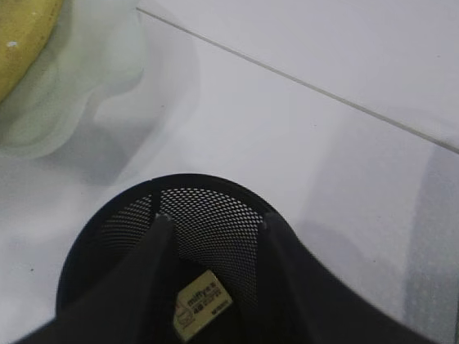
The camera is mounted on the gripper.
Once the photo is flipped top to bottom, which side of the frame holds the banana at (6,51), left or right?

left

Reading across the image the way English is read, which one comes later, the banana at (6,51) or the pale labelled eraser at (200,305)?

the pale labelled eraser

